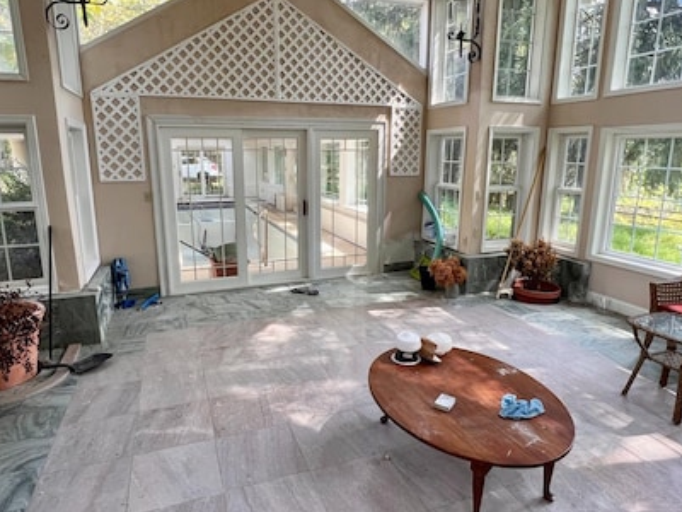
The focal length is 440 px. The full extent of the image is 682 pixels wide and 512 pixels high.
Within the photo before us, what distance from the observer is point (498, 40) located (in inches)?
188

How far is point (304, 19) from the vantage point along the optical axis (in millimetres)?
4937

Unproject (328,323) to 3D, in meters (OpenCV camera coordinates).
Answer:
(-0.13, 0.64, 4.31)

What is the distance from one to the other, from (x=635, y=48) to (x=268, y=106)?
3778 millimetres

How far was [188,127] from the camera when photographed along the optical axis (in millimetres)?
4705

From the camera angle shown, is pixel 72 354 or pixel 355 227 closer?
pixel 72 354

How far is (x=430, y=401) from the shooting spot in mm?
2300

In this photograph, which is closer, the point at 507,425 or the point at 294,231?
the point at 507,425

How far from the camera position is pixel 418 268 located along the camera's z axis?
5585 millimetres

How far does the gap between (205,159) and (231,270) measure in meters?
1.34

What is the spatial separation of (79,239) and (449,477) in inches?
135

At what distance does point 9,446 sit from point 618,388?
3.89m

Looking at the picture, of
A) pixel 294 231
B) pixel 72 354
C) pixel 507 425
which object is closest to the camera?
pixel 507 425

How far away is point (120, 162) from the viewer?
14.9ft

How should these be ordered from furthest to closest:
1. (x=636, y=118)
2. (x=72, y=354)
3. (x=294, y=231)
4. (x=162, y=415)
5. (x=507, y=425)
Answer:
(x=294, y=231) > (x=636, y=118) > (x=72, y=354) > (x=162, y=415) > (x=507, y=425)

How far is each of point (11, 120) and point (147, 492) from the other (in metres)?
2.90

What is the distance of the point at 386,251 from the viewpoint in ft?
19.7

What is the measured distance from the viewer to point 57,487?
219 cm

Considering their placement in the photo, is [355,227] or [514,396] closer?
[514,396]

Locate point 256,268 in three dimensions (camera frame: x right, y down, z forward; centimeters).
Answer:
(-105, 15, 542)

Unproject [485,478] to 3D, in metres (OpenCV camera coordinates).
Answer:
(0.66, 1.02, 2.11)

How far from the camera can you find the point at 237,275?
5.32 metres

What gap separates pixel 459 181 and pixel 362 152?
1.26m
